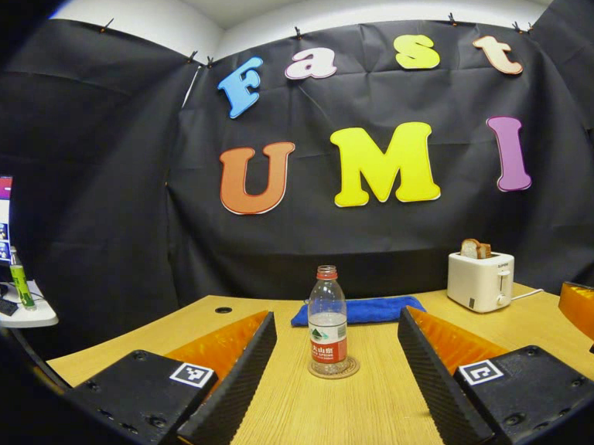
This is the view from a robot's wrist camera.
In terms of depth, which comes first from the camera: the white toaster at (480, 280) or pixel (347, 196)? The white toaster at (480, 280).
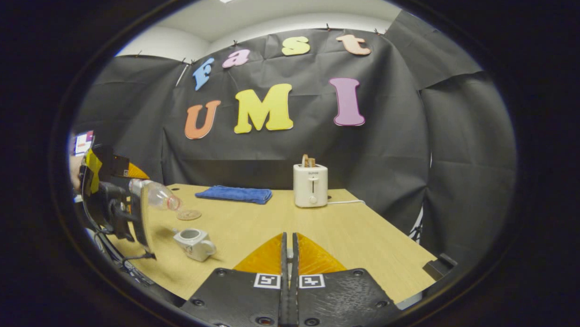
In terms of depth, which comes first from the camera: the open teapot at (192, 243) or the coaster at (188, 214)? The open teapot.
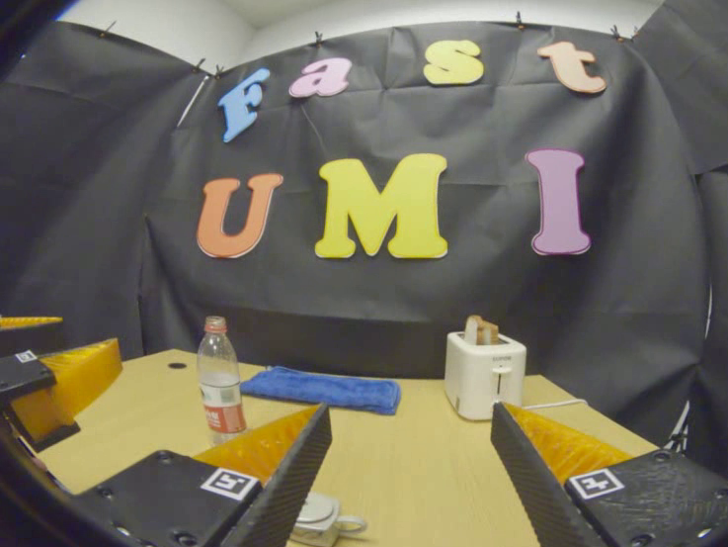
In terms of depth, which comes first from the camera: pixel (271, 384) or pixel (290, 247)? Pixel (271, 384).
